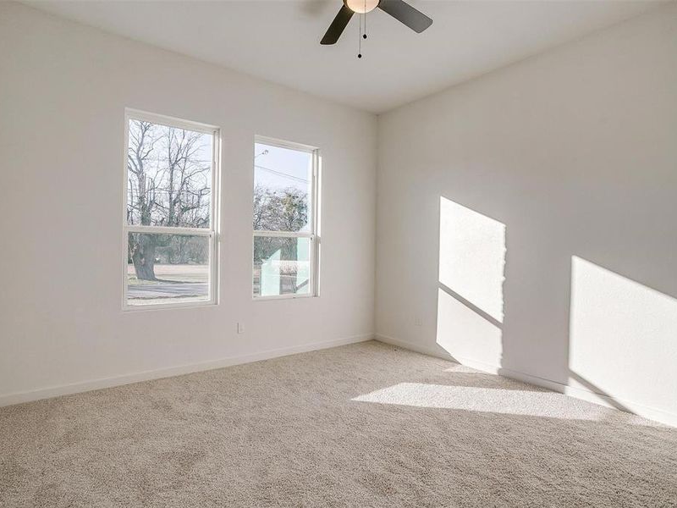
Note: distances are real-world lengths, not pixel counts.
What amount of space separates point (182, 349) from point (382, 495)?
2.39 m

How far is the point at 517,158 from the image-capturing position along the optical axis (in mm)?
3749

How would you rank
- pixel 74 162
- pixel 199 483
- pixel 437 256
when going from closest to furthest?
1. pixel 199 483
2. pixel 74 162
3. pixel 437 256

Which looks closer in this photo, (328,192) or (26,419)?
(26,419)

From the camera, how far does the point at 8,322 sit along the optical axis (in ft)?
9.17

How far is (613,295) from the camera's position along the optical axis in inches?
123

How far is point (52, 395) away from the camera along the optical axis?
2.95m

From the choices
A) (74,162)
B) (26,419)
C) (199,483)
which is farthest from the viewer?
(74,162)

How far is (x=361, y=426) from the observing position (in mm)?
2663

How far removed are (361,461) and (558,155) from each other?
9.43 ft

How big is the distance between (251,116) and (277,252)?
4.71 feet

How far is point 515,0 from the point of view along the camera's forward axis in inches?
113

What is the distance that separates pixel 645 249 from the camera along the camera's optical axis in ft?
9.77

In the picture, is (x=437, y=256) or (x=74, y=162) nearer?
(x=74, y=162)

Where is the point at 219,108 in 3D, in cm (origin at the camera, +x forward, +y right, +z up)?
(384, -114, 139)

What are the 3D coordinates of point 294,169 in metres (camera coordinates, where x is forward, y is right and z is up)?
(4.56, -0.51, 0.95)

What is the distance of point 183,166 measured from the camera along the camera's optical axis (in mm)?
3718

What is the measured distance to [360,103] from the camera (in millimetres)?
4808

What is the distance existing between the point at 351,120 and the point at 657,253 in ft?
10.8

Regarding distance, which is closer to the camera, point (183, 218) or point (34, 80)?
point (34, 80)

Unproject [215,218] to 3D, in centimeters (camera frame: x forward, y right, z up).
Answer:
(389, -120, 35)

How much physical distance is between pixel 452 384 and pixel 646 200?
202 centimetres

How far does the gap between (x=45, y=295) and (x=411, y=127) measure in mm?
3958
